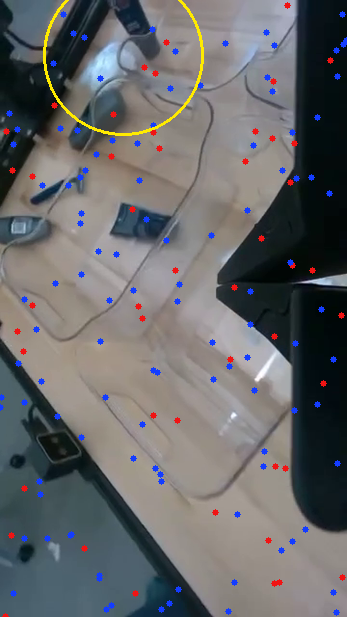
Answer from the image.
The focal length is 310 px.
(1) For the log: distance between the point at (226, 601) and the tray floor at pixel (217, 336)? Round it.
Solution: 24 centimetres
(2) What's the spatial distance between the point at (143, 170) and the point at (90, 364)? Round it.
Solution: 27 centimetres
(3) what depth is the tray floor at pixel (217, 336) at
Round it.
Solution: 33 centimetres
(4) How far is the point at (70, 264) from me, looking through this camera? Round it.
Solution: 46 centimetres
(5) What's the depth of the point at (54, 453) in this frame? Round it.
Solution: 35 centimetres
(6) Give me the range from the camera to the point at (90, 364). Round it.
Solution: 40 centimetres
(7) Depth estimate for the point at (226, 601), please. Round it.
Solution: 28 centimetres
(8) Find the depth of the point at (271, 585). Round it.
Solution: 26 centimetres
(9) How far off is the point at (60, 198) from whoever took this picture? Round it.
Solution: 50 centimetres
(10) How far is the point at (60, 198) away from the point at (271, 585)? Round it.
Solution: 55 centimetres
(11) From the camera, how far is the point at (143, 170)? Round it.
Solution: 43 centimetres
